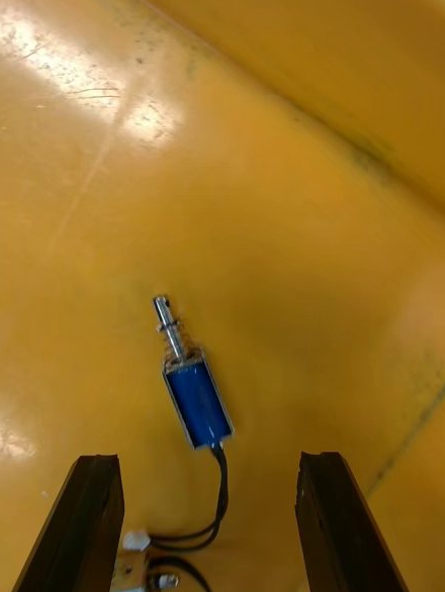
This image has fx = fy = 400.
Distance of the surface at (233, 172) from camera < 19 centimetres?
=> Yes
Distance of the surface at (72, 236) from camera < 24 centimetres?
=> Yes
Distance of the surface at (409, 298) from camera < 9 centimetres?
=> No
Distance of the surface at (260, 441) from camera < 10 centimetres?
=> No
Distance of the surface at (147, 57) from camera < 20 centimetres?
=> Yes
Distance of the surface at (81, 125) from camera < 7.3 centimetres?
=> No
